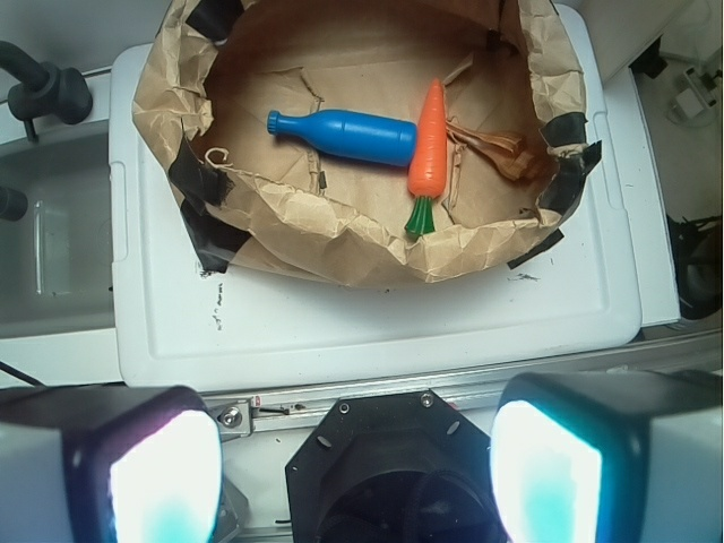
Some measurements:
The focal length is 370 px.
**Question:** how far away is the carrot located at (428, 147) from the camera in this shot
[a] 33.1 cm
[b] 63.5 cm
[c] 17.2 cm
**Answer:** [a] 33.1 cm

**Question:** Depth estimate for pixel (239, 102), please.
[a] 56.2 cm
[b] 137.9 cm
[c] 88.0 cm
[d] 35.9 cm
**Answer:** [d] 35.9 cm

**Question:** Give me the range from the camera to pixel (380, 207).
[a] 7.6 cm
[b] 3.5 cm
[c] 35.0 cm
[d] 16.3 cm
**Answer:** [c] 35.0 cm

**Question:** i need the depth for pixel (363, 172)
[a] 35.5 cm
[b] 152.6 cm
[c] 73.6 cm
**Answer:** [a] 35.5 cm

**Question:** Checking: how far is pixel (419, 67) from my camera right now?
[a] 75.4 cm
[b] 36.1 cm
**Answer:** [b] 36.1 cm

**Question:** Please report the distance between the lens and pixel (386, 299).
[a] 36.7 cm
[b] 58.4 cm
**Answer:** [a] 36.7 cm

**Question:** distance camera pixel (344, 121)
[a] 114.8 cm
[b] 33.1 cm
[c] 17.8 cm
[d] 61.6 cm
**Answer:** [b] 33.1 cm

